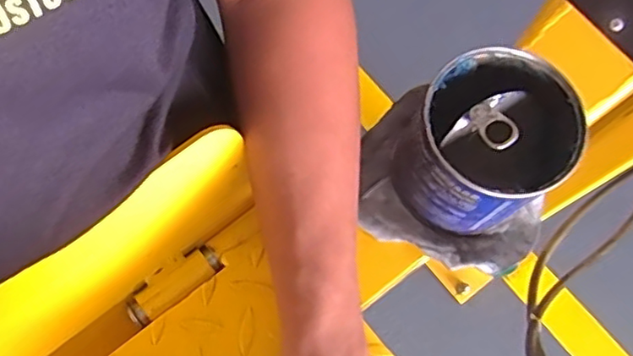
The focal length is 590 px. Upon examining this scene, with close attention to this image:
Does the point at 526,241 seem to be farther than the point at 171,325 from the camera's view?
Yes

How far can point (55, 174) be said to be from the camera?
0.270 meters

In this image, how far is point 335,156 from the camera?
344 mm

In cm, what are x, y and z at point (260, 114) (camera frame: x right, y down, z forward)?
(-3.4, -3.6, 35.1)

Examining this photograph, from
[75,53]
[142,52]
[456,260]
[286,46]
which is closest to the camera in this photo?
[75,53]

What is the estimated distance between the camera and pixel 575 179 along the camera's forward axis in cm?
88.5

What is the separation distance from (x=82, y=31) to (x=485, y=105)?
10.17 inches

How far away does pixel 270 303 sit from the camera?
38.7 cm

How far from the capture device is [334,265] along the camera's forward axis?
1.111ft

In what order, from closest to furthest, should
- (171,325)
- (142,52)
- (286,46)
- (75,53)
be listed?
(75,53)
(142,52)
(286,46)
(171,325)

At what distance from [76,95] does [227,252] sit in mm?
176

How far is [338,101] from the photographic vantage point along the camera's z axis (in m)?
0.344

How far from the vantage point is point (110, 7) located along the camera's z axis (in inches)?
8.90

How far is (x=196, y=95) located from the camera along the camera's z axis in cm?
36.6

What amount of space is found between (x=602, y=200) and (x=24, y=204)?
4.015 ft

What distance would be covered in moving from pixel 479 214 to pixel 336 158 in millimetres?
120

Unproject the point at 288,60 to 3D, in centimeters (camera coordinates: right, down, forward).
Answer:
(-1.7, -6.4, 33.6)

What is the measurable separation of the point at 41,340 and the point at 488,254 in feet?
1.043

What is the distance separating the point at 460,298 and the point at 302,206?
1.146m

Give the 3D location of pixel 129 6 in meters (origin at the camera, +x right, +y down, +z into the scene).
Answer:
(-0.074, -0.067, 0.233)

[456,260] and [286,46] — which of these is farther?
[456,260]

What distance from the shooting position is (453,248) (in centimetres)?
43.8
